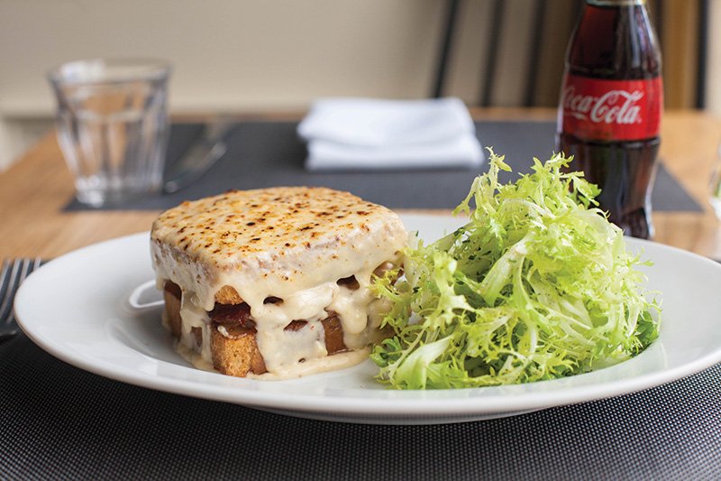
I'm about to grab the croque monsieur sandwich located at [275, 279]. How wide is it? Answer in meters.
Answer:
0.111 m, roughly.
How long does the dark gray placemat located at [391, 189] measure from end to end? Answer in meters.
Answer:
close to 0.408 m
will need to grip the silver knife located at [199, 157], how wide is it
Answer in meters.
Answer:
0.020 m
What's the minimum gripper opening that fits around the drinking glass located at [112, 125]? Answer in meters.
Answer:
Somewhere near 0.092 m.
